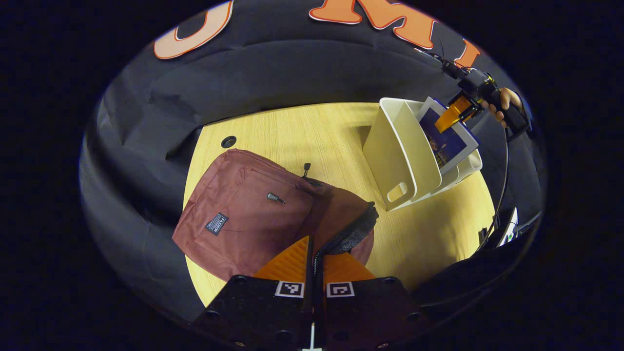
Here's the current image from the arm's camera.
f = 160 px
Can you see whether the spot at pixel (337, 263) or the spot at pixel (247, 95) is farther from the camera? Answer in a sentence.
Of the spot at pixel (337, 263) and the spot at pixel (247, 95), the one with the larger depth is the spot at pixel (247, 95).
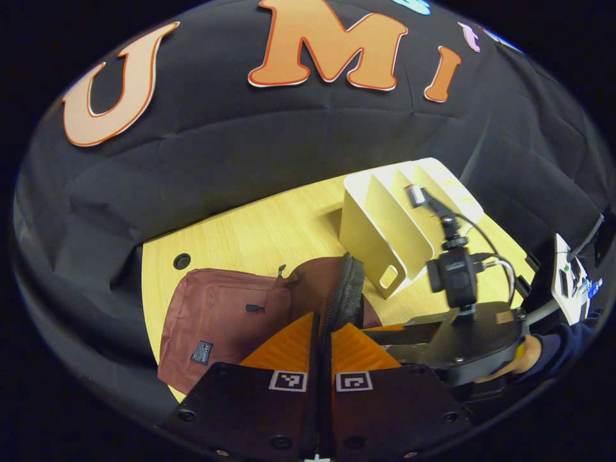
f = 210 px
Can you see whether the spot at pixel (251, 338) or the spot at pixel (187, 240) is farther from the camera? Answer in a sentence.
Of the spot at pixel (251, 338) and the spot at pixel (187, 240), the one with the larger depth is the spot at pixel (187, 240).
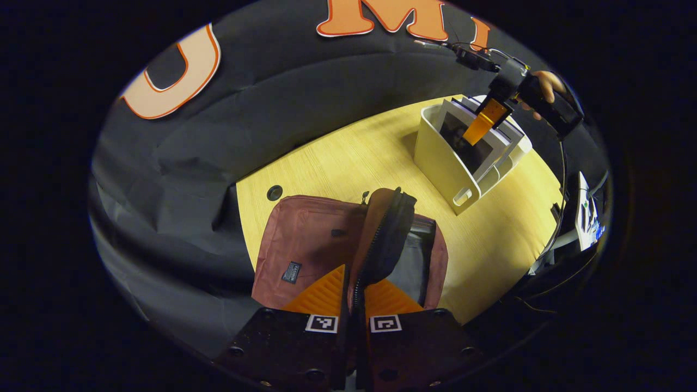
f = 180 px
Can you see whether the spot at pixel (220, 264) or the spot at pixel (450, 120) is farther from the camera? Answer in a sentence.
Of the spot at pixel (220, 264) and the spot at pixel (450, 120), the one with the larger depth is the spot at pixel (220, 264).
